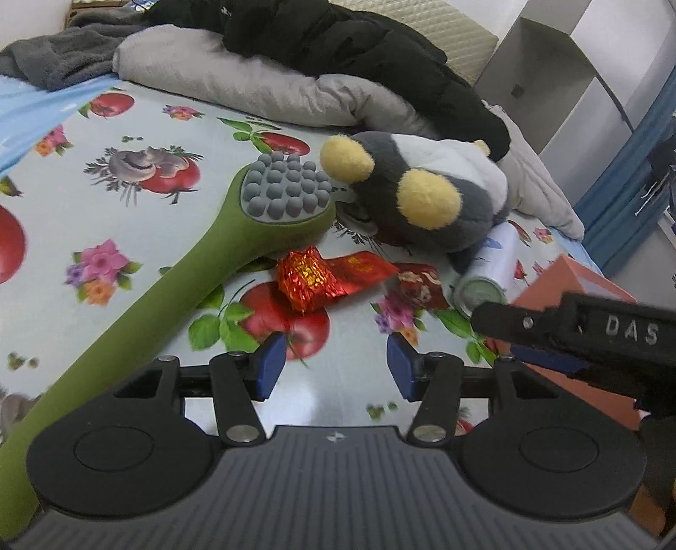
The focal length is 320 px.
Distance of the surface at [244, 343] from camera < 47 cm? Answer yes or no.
Yes
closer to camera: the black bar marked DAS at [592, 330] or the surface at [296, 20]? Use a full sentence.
Between the black bar marked DAS at [592, 330] and the surface at [296, 20], the one closer to the camera is the black bar marked DAS at [592, 330].
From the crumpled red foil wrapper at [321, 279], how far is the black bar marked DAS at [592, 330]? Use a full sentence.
The actual distance between the crumpled red foil wrapper at [321, 279] and the black bar marked DAS at [592, 330] is close to 18.9 cm.
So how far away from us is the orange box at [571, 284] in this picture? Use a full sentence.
The orange box at [571, 284] lies at roughly 24.1 cm from the camera.
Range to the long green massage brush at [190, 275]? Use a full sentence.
The camera is separated from the long green massage brush at [190, 275] by 19.3 cm.
